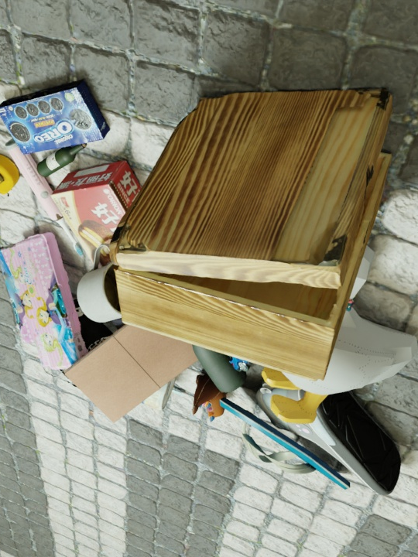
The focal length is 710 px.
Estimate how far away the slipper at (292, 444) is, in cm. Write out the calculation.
Edges: (221, 399), (350, 486)
Physical size across the view ≈ 26.7 cm
Apparent size = √((350 - 221)² + (486 - 399)²) = 156 px
Distance from the camera = focal length × physical size / apparent size = 710 × 26.7 / 156 = 121.5 cm
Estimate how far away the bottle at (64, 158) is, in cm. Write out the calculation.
Edges: (38, 172), (85, 144)
Physical size across the view ≈ 7.9 cm
Apparent size = √((85 - 38)² + (172 - 144)²) = 55 px
Distance from the camera = focal length × physical size / apparent size = 710 × 7.9 / 55 = 102.0 cm
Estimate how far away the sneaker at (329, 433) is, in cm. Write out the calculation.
Edges: (260, 388), (397, 480)
Physical size across the view ≈ 27.3 cm
Apparent size = √((397 - 260)² + (480 - 388)²) = 165 px
Distance from the camera = focal length × physical size / apparent size = 710 × 27.3 / 165 = 117.5 cm
